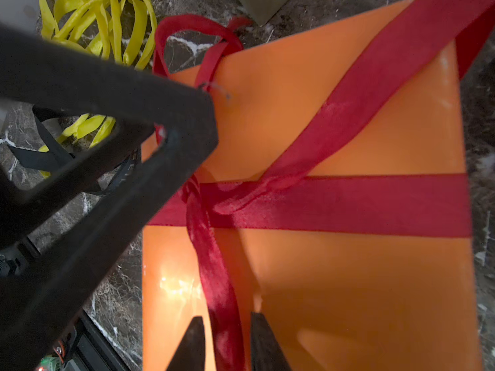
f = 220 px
Which side of the red ribbon seen at 421,205 do I put my fingers on to slide it farther from the gripper, left or right, in the camera view?
Answer: left
If an object sitting exactly at the photo's centre swapped places with the red ribbon seen at 421,205, which way would that object move, left or right?
Answer: right
Would the part of the orange gift box seen at 365,302 survive a crop that discards the left half of the image?
Answer: yes
